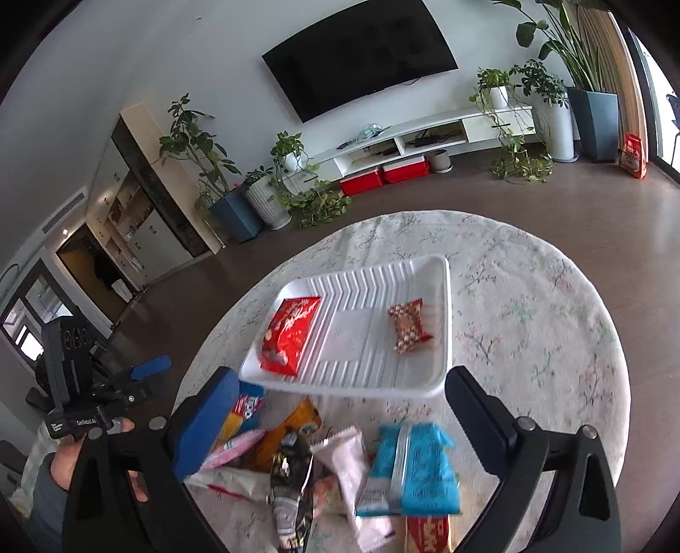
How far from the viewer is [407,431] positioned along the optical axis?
18.4 cm

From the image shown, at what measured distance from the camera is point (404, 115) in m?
1.645

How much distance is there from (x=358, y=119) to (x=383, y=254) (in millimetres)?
1891

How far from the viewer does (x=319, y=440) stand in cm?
24.6

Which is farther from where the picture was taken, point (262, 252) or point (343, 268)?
point (262, 252)

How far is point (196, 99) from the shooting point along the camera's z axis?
5.749ft

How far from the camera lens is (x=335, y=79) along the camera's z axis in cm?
149.5

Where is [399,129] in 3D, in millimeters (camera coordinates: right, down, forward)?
(420, -1195, 1575)

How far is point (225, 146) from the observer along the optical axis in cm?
211.1

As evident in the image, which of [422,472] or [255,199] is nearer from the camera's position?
[422,472]

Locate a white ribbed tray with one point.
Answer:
[352, 385]

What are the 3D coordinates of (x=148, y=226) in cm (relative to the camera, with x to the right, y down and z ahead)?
(-276.7, -99.1, 291.5)

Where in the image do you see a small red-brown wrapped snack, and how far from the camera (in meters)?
[407,325], 0.286 meters

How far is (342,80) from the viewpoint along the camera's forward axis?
1.490 meters

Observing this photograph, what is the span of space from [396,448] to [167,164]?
3.303m

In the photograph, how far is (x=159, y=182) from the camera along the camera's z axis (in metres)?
2.312

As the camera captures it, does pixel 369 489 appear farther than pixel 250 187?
No

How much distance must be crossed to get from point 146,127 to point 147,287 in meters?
3.059

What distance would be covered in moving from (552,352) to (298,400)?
290mm

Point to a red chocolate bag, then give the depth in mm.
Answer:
[289, 334], 328 mm

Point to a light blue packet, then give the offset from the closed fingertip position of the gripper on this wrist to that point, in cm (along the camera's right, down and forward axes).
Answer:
(412, 463), offset (5.2, 8.7, 2.9)
